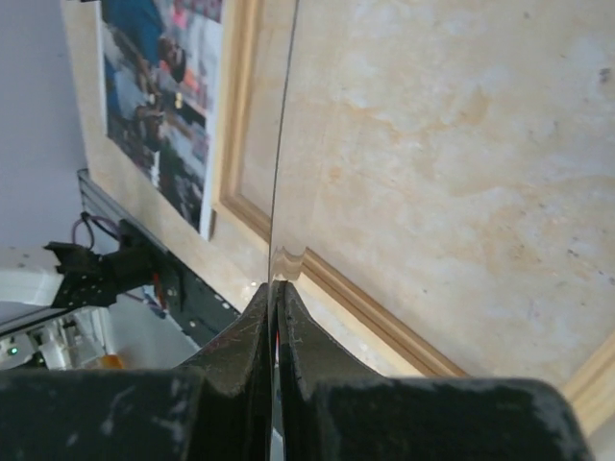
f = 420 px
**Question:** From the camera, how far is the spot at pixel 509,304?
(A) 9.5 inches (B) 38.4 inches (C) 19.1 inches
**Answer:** A

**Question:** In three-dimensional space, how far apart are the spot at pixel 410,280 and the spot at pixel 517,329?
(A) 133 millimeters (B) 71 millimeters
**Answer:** B

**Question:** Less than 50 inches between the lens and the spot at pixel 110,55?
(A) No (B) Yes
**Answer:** B

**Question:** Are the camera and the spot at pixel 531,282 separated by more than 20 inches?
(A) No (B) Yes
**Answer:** A

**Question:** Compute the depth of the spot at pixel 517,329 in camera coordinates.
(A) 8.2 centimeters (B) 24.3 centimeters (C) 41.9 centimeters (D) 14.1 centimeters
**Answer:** B

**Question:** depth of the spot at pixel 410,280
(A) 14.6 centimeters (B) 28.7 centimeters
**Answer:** B

